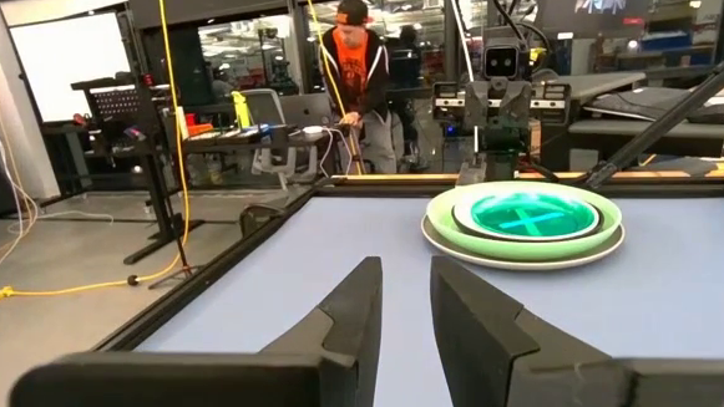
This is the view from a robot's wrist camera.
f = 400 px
<question>If you measured straight from the spot at pixel (248, 146) to the spot at pixel (457, 370) with a ruler, what would you get, in inches? Roughly is fine.</question>
<answer>91</answer>
<question>Along the viewing direction, how far away is the spot at pixel (516, 52), in inches? Roughly is fine.</question>
<answer>21</answer>
<question>Does the camera see the spot at pixel (380, 213) at a greater distance than the spot at pixel (457, 370)? Write 1 for yes and 0 for no.</question>
<answer>1</answer>
<question>Please compare the spot at pixel (575, 153) and the spot at pixel (542, 194) and say which is nearer to the camera.</question>
<answer>spot at pixel (542, 194)</answer>
